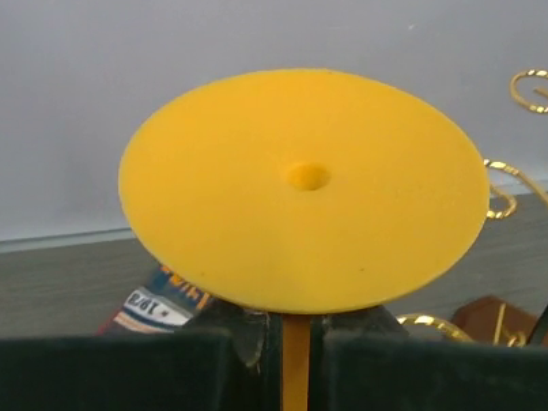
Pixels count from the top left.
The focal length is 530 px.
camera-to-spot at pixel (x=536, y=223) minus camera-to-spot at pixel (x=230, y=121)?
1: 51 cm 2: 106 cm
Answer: 1
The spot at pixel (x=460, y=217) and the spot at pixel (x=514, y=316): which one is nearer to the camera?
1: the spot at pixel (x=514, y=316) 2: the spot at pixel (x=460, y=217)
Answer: 2
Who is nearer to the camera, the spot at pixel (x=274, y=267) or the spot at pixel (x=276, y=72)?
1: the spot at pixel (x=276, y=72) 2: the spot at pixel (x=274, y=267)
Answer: 2
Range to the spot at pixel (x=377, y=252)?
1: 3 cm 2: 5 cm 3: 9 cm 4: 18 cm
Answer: 3
